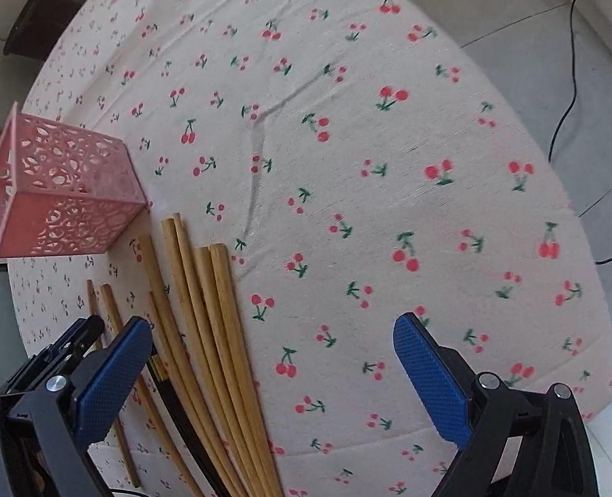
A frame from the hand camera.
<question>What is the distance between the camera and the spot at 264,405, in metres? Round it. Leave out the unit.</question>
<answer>0.17</answer>
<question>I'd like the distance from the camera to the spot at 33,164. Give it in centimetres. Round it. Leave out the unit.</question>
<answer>11</answer>
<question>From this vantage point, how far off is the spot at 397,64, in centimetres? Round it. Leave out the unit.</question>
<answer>13</answer>
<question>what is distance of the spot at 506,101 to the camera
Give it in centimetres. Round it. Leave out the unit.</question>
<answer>12</answer>
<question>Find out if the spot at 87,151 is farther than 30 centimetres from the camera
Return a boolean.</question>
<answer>false</answer>
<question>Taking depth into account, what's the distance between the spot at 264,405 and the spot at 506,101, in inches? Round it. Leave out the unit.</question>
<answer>9</answer>
